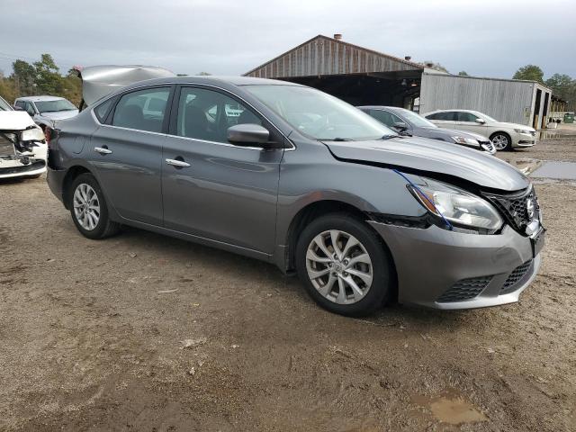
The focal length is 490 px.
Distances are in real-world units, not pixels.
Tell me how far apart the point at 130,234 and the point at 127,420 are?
10.7ft

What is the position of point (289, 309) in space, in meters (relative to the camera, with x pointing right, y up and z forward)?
(0.01, -0.68, 3.57)

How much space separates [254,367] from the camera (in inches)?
111

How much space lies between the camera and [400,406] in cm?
249

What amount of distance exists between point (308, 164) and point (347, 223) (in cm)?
53

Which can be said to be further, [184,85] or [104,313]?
[184,85]

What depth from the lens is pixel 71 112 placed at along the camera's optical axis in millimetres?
15625

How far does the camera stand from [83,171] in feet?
16.8

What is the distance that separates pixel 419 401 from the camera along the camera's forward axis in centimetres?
253

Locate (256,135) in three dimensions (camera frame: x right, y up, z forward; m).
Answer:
(-0.23, 0.58, 3.50)

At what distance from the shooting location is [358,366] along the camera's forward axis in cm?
283

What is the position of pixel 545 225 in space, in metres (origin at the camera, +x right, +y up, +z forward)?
(3.18, -0.12, 6.04)

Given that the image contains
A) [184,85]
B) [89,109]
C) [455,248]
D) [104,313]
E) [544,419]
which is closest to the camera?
[544,419]

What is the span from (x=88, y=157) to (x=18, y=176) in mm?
4445

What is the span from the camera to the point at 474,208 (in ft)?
9.78

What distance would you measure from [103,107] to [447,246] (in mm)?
3761

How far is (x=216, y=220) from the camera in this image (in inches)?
155

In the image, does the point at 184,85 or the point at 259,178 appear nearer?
the point at 259,178

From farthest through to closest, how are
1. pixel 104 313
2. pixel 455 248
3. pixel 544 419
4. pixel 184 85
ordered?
pixel 184 85
pixel 104 313
pixel 455 248
pixel 544 419

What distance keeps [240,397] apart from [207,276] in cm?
175

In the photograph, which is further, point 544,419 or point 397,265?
point 397,265

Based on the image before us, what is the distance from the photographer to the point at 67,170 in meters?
5.16

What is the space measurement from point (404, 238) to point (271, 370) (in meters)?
1.12
